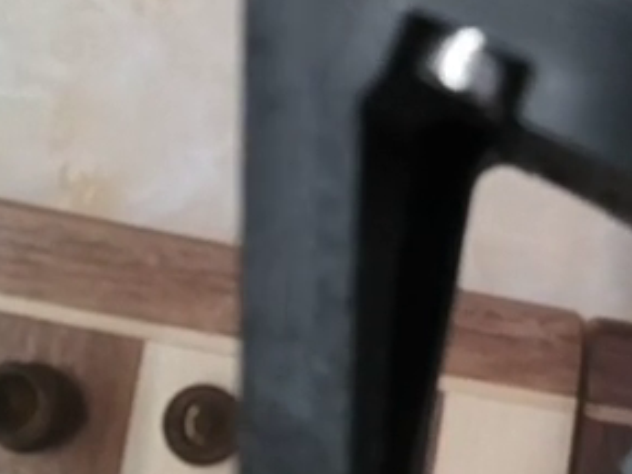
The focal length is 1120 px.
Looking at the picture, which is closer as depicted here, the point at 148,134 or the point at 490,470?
the point at 490,470

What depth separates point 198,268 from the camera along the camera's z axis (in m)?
0.217

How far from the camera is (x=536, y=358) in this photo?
8.79 inches

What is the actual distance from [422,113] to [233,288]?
0.448 feet

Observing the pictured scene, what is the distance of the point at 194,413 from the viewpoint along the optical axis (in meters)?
0.186

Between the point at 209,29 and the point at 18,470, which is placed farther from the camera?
the point at 209,29

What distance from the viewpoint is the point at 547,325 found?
0.225m

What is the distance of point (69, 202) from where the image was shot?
0.241 meters

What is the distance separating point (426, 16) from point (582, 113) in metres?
0.013

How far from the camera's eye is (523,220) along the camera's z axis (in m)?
0.256

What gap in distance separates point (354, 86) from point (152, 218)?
173 millimetres

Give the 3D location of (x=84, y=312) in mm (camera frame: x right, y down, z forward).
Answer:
(-44, 14, 212)

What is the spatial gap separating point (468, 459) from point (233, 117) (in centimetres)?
9.2

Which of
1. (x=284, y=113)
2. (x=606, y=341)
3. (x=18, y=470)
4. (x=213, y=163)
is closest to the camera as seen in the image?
(x=284, y=113)

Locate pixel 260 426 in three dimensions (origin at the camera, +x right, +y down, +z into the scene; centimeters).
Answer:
(-0.4, 1.4, 8.5)

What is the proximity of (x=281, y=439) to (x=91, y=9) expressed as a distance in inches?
7.27

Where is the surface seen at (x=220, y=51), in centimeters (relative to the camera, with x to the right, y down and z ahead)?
(-2.2, -4.2, 25.2)

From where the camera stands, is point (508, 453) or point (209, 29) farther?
point (209, 29)

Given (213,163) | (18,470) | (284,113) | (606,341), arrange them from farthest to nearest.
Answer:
(213,163) → (606,341) → (18,470) → (284,113)

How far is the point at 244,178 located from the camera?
0.080 m

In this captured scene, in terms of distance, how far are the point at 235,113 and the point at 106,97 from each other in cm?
2.9

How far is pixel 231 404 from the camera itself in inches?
7.50

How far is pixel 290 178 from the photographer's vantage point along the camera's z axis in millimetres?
78
